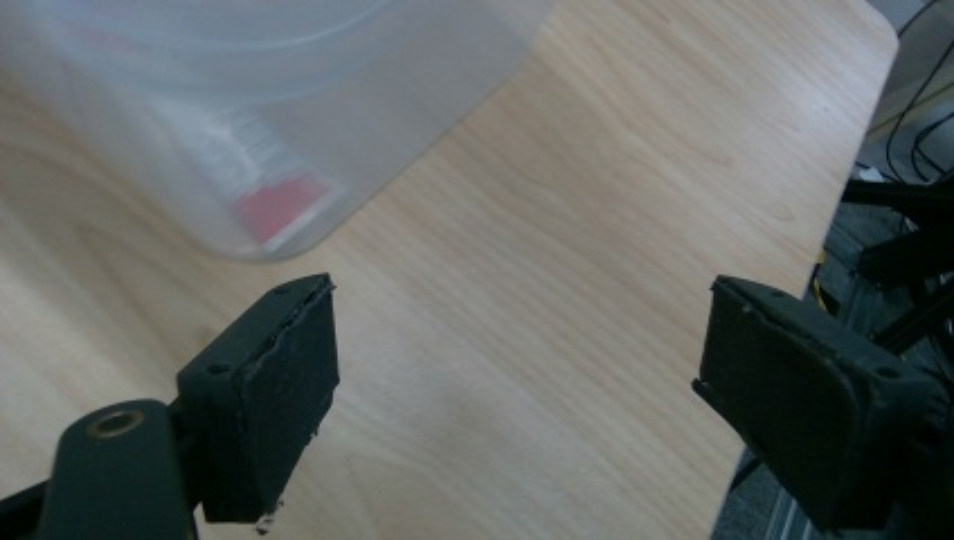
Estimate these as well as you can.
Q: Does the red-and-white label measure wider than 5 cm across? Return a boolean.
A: false
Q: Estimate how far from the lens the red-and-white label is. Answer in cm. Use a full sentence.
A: In camera coordinates, the red-and-white label has a depth of 16.1 cm.
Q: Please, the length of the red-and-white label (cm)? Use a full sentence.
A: The physical length of the red-and-white label comes to roughly 5.1 cm.
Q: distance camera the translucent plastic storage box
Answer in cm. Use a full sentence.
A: From where the picture was taken, the translucent plastic storage box is about 19.5 cm away.
